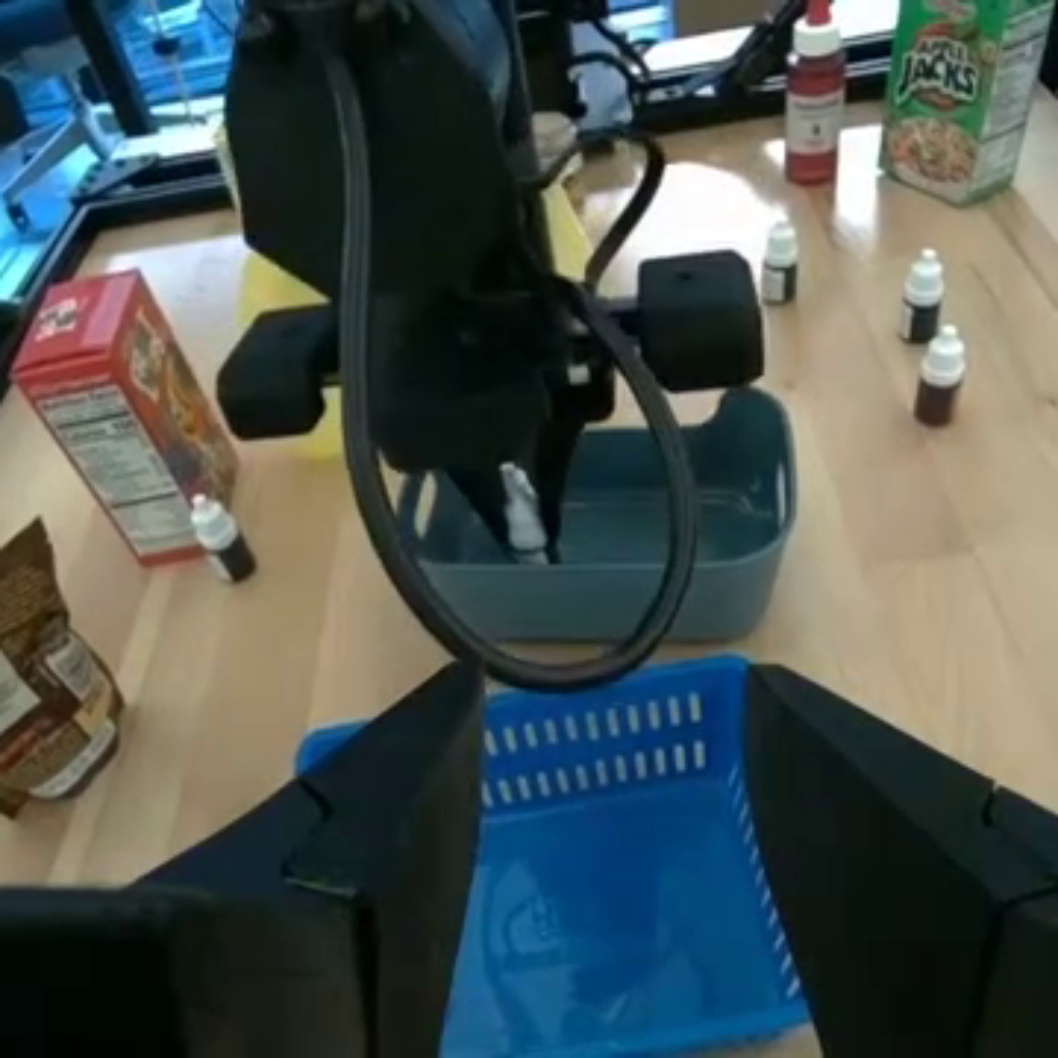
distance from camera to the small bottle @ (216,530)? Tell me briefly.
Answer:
432 mm or so.
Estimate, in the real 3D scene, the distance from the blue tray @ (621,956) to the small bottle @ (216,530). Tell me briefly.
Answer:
It's about 254 mm.
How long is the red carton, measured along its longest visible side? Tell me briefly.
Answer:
I make the red carton about 136 mm.
